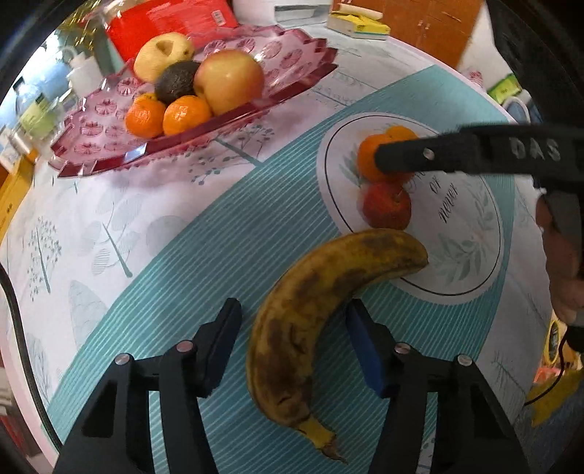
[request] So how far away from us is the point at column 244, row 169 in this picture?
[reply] 0.164 meters.
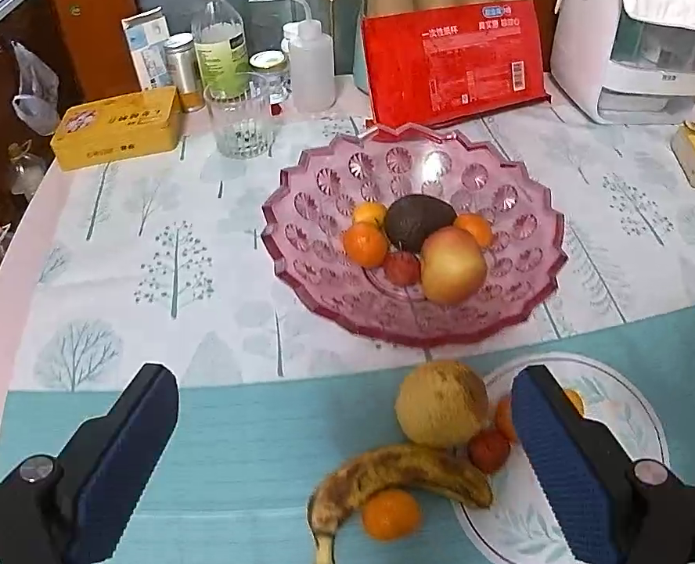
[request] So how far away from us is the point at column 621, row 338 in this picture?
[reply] 0.416 meters.
